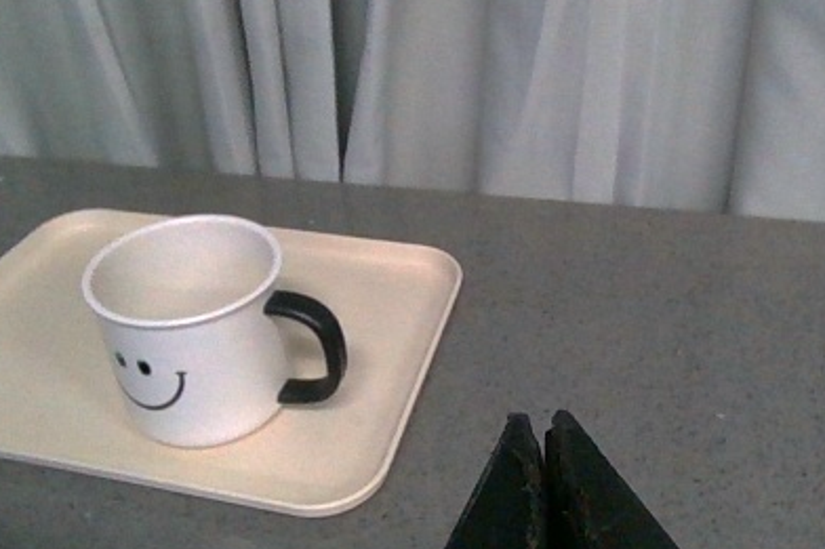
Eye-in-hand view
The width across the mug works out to 9.2 centimetres.
